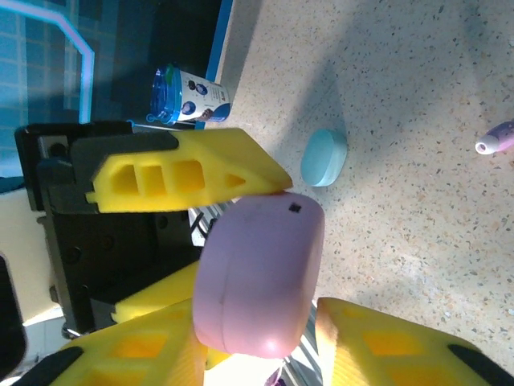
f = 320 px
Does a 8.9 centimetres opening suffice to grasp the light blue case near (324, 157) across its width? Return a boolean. True
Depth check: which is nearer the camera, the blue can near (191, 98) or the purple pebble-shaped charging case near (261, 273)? The purple pebble-shaped charging case
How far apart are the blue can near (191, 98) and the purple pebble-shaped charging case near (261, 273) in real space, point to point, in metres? Around 0.458 metres
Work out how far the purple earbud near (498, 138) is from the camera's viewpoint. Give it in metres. Around 0.194 metres
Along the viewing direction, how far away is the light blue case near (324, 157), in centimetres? Around 30.9 centimetres
